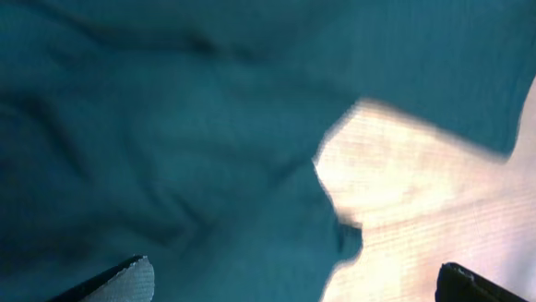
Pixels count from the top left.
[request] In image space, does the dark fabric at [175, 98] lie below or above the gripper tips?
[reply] above
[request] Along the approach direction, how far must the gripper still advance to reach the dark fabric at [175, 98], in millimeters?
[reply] 109 mm
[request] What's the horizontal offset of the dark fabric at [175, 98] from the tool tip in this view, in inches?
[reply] 3 in to the left
